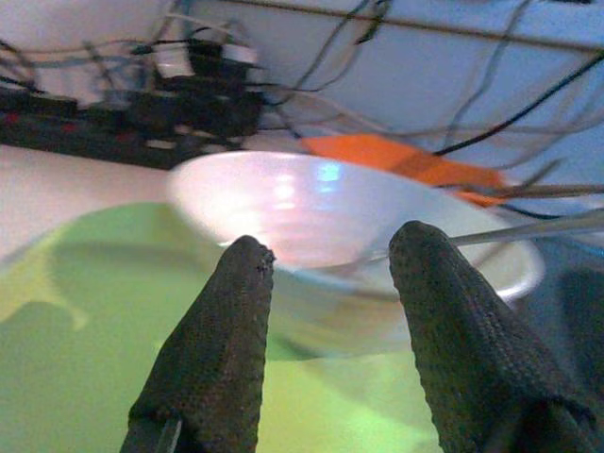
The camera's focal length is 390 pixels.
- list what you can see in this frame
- Two dark gripper fingers, a white bowl with a thin utensil-like handle over it, a green surface, something flat and orange, black power strips or adapters, and loose cables.
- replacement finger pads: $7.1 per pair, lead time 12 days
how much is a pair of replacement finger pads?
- A pair of replacement finger pads costs $7.1.
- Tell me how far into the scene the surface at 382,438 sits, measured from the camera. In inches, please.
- About 5.4 inches
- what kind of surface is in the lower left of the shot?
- It's a smooth, bright green surface, next to a paler area further back.
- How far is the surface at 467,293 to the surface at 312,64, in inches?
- About 22.6 inches
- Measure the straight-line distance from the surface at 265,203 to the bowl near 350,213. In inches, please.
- About 2.0 inches
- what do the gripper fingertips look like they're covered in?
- dark, textured rubber or fabric-like material
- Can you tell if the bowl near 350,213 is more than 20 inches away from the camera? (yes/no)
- No
